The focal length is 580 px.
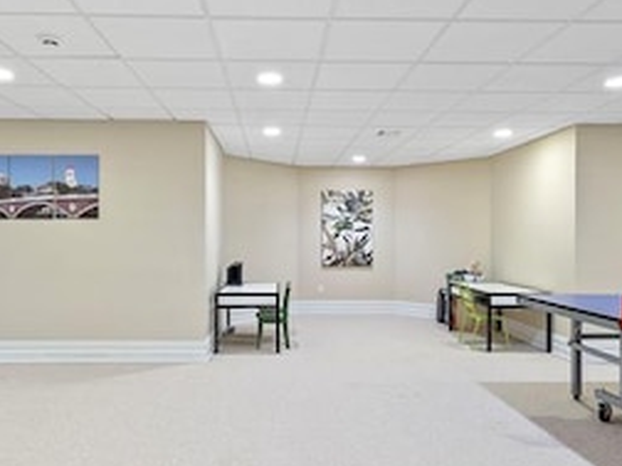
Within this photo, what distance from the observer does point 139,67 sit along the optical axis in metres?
4.26

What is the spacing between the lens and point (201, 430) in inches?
157

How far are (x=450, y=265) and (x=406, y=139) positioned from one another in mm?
3097

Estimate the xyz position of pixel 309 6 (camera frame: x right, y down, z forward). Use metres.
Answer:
(-0.01, -1.21, 3.11)

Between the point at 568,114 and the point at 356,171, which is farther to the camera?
the point at 356,171

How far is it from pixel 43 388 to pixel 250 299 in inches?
112

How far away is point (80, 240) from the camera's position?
6248 mm

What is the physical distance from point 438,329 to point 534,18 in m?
5.95

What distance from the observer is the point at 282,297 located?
7.20 meters

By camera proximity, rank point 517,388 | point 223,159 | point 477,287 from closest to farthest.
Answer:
point 517,388 → point 477,287 → point 223,159

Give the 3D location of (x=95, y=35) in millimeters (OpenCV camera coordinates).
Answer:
(-1346, -1221, 3573)

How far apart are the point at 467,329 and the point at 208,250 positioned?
13.6 feet

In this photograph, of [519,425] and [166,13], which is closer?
[166,13]

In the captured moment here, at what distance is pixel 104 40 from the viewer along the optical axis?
367cm

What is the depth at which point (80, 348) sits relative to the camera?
618 centimetres

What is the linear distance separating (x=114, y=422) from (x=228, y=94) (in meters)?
2.83

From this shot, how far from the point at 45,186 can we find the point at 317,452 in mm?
4356

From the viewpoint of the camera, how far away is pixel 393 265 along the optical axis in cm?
1012

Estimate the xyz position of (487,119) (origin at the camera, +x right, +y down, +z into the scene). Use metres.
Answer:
(1.85, -1.20, 6.24)

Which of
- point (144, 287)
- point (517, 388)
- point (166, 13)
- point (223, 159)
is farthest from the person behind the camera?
point (223, 159)

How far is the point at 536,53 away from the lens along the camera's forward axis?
157 inches

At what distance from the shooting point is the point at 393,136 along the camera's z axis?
23.5 ft

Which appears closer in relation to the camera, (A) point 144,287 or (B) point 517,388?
(B) point 517,388
